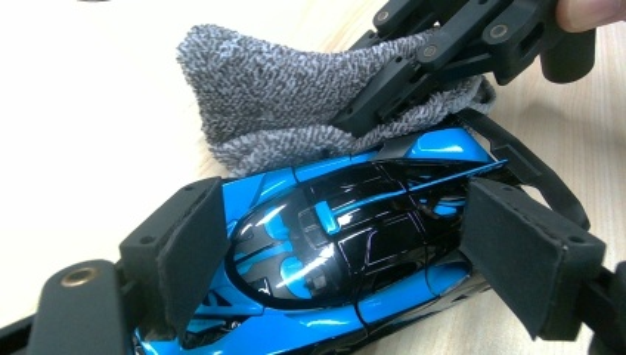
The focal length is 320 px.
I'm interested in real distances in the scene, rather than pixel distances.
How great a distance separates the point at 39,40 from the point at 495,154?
0.895 ft

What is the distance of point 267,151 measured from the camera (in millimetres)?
120

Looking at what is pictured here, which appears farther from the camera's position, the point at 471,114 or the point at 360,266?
the point at 471,114

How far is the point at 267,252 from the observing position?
0.099m

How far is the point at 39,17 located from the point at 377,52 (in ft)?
0.810

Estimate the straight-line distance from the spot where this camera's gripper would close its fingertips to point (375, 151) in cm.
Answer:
3.0

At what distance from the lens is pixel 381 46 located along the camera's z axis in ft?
0.415

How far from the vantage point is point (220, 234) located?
0.086m

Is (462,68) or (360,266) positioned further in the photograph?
(462,68)

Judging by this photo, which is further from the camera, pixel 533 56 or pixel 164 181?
pixel 164 181

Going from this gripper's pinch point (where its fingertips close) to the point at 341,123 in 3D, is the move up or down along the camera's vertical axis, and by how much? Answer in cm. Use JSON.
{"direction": "up", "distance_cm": 2.8}

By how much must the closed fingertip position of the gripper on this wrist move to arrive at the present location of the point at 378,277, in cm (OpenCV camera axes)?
(0.9, 2.3, -1.9)

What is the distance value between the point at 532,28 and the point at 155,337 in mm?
133

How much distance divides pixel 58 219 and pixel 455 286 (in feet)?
0.491

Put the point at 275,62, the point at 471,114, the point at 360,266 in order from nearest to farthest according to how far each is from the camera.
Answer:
the point at 360,266 → the point at 275,62 → the point at 471,114

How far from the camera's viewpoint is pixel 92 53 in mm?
201

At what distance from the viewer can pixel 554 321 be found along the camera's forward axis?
0.060 m

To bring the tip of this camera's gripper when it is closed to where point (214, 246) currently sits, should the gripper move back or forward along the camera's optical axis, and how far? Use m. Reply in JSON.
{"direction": "back", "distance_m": 0.031}

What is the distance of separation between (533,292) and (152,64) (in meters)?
0.219

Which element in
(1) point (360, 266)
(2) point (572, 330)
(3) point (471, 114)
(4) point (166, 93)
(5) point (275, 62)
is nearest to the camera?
(2) point (572, 330)

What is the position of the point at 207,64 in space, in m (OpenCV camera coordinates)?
(-0.036, -0.039, 0.109)

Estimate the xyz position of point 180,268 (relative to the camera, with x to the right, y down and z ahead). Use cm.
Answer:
(-2.6, 1.8, 6.4)

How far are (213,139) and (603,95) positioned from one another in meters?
0.257

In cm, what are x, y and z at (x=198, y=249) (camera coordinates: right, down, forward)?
(-2.6, 1.6, 7.3)

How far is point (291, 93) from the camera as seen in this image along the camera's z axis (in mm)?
117

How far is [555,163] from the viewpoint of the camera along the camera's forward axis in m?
0.169

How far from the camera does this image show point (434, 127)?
135 millimetres
